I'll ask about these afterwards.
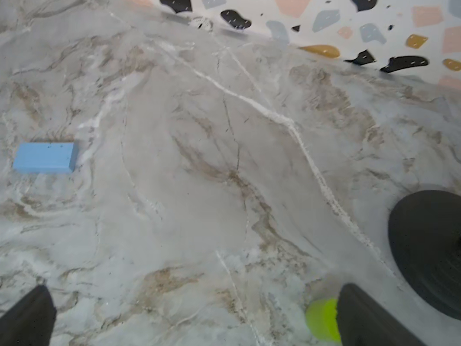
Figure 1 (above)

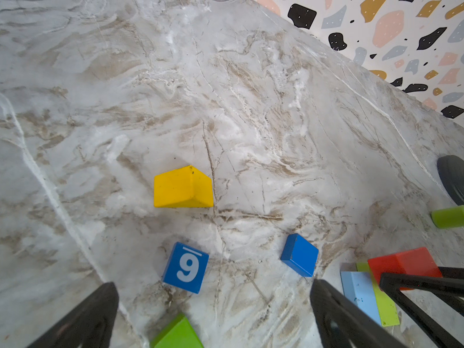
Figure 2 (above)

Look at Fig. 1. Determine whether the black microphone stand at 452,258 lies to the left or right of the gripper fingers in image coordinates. right
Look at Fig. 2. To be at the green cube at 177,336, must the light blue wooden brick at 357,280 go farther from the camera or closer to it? closer
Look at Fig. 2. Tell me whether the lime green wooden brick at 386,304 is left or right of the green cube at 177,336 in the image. right
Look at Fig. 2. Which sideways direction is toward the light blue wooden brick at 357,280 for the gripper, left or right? right
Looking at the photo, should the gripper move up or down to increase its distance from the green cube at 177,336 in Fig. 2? up
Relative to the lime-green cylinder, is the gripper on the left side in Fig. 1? yes
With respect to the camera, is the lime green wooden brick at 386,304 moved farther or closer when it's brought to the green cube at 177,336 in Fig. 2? closer
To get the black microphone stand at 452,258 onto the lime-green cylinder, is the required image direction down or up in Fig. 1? down
